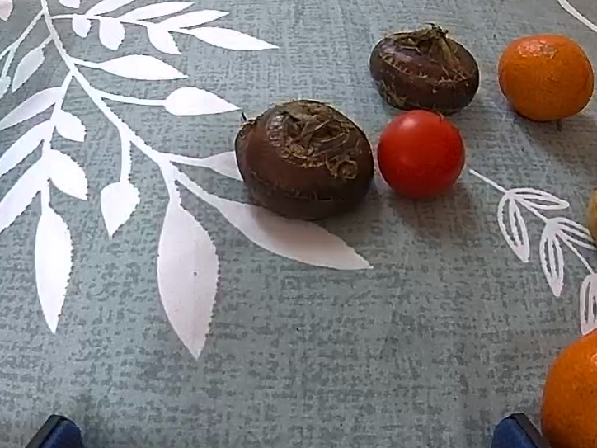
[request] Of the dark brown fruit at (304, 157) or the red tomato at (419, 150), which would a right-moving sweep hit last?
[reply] the red tomato
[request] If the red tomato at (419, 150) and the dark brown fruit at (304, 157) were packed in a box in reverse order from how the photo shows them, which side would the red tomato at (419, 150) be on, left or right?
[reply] left
